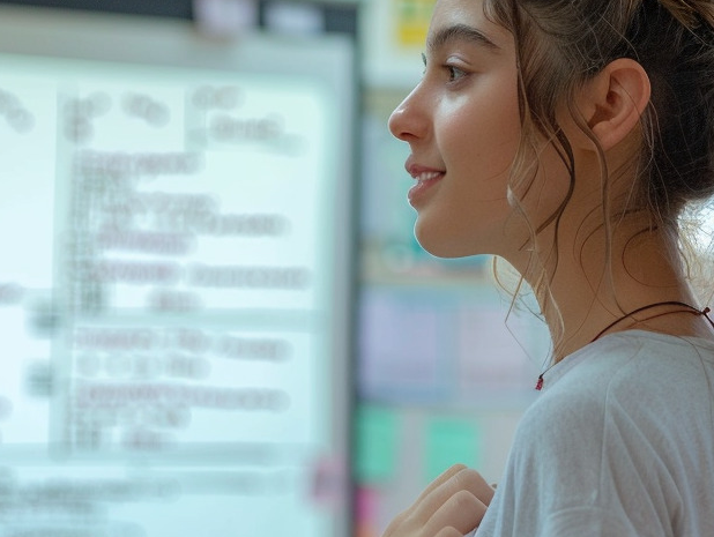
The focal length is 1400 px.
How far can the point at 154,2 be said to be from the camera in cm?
326

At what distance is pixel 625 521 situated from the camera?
0.86 meters

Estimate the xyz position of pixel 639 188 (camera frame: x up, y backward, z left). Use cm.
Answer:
(6, -106, -21)

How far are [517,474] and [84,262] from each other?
2.35 metres

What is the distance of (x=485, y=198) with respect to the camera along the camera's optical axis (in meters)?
1.06

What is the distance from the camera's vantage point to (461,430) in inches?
139

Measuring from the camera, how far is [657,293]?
1045 mm

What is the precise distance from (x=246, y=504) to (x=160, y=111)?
3.07ft

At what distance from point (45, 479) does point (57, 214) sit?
0.60m

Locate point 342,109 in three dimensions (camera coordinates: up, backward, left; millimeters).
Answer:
(384, -3409, 36)

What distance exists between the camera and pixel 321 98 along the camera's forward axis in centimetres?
340

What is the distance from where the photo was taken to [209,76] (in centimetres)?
329

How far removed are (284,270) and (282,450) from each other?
0.43 metres

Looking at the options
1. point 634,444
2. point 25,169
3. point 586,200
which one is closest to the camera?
point 634,444

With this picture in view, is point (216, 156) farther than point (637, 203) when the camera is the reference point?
Yes

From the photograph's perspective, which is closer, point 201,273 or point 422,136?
point 422,136

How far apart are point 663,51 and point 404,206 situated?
2411 mm

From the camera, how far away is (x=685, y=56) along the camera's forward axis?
106 centimetres

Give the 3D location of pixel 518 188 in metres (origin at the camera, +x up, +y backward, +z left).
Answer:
(0.06, -1.04, -0.12)

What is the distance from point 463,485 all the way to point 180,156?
7.36 ft

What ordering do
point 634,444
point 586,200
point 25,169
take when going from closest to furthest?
point 634,444
point 586,200
point 25,169

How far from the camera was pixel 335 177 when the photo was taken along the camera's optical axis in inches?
133

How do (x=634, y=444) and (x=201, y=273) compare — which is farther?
(x=201, y=273)
